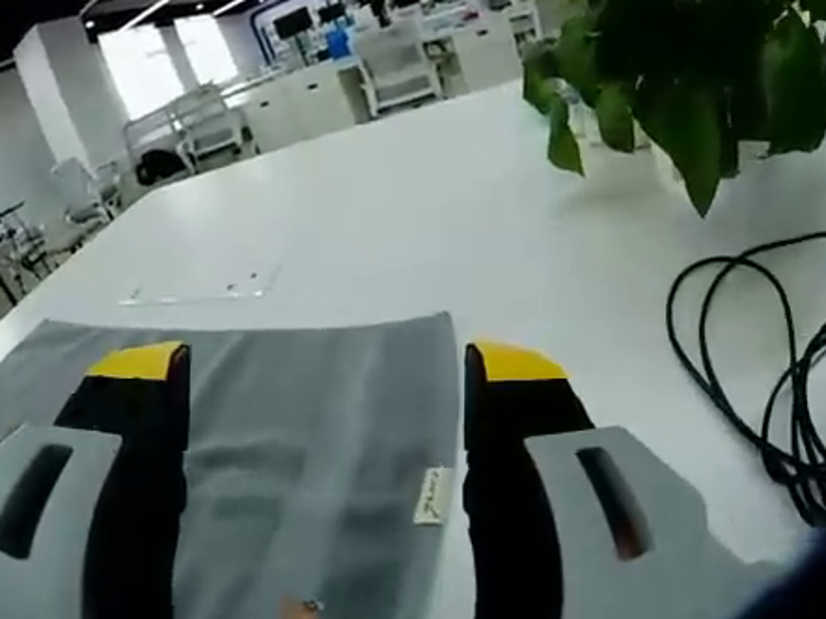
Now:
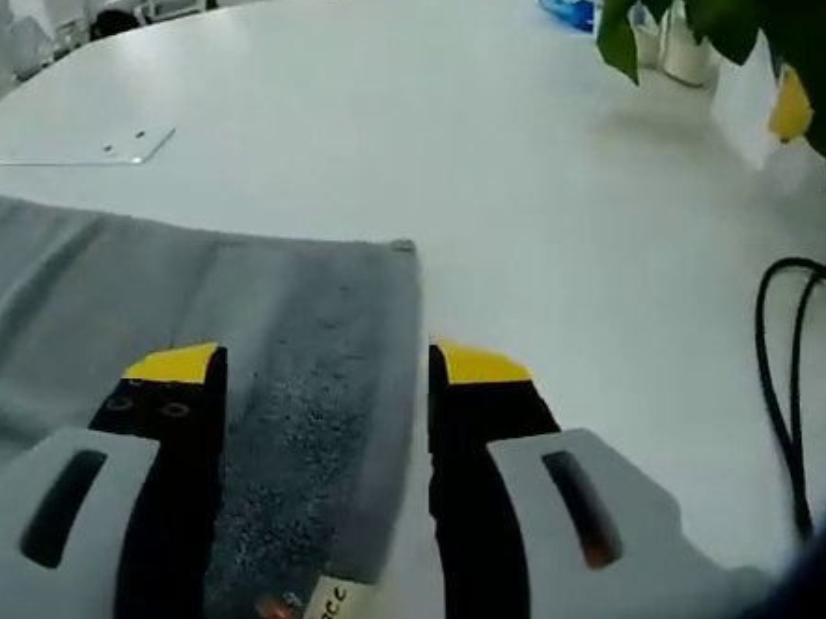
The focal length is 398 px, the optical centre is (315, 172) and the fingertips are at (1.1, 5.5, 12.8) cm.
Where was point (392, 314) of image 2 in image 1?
[441, 363]
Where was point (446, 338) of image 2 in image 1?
[482, 338]
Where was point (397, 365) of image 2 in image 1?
[446, 399]
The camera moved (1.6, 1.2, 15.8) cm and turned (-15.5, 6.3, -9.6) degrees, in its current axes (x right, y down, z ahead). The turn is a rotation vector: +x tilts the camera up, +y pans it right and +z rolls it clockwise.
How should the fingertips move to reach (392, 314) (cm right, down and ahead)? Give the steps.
Same point in image 1: (441, 363)
Lens distortion: too large to triangulate
Depth: about 15.1 cm
Right of the camera: about 3.1 cm
Down from the camera: about 5.7 cm
Offset = (right, down, depth) - fingertips = (3.1, 5.7, 15.1) - (1.1, 5.5, 12.8) = (2.0, 0.2, 2.3) cm
Between the fingers? no
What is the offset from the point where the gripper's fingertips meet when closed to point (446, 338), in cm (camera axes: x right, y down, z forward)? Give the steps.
Same point in image 1: (482, 338)
Lens distortion: too large to triangulate
Depth: about 13.7 cm
Right of the camera: about 5.0 cm
Down from the camera: about 6.4 cm
Offset = (right, down, depth) - fingertips = (5.0, 6.4, 13.7) - (1.1, 5.5, 12.8) = (3.9, 0.9, 0.9) cm
Between the fingers? maybe
